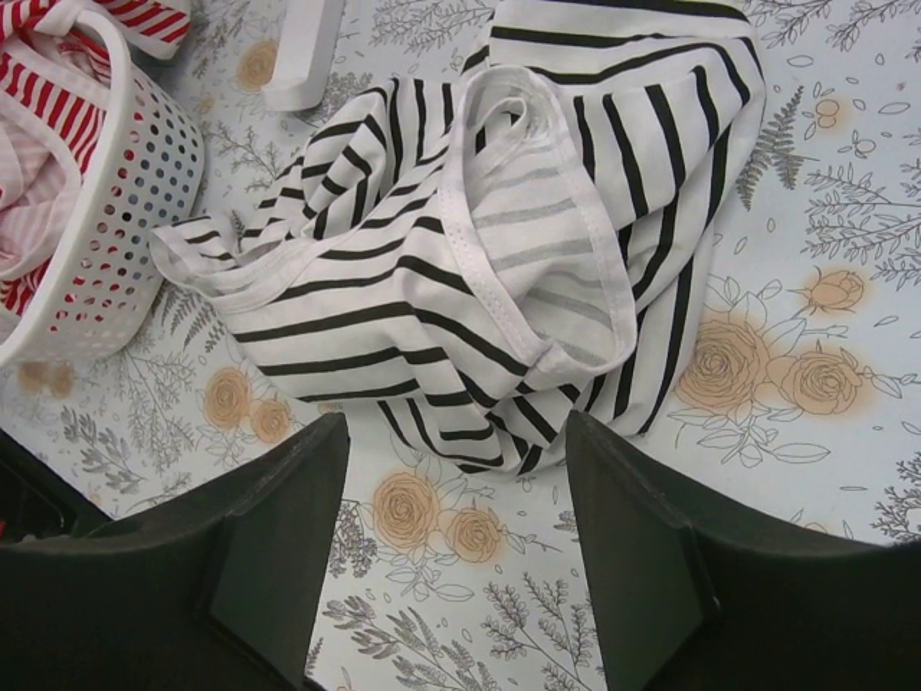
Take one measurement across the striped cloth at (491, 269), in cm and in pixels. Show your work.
Physical size ≈ 24.4 cm
Edges: (299, 398), (763, 89)
Size in pixels = sqrt((763 - 299)^2 + (398 - 89)^2) = 557 px
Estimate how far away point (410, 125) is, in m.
0.305
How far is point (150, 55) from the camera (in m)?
0.409
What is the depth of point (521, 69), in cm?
25.2
